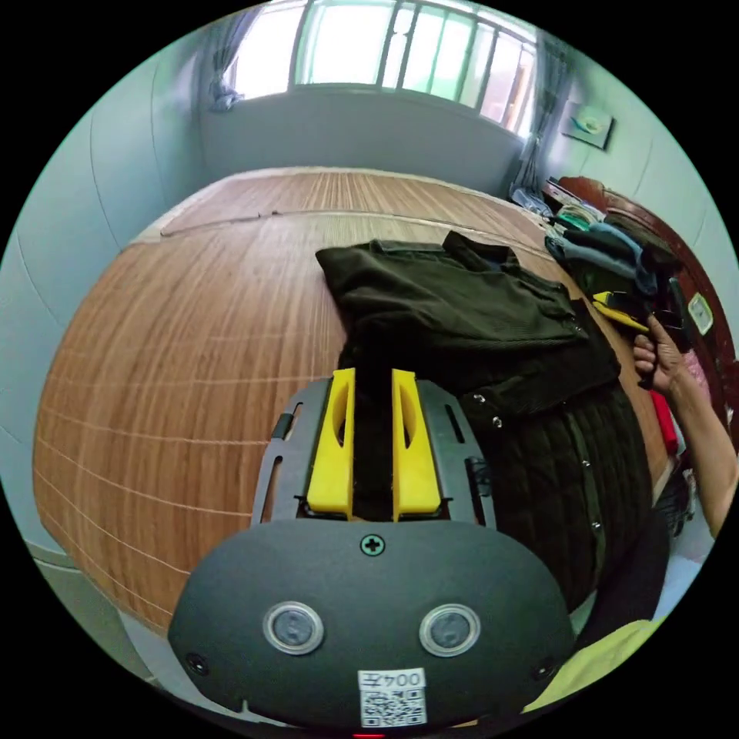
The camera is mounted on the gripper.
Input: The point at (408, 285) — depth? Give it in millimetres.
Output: 360 mm.
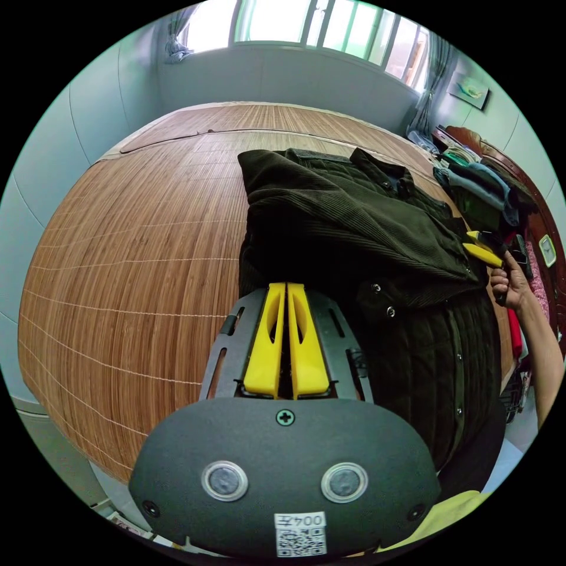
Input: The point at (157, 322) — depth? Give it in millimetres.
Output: 197 mm.
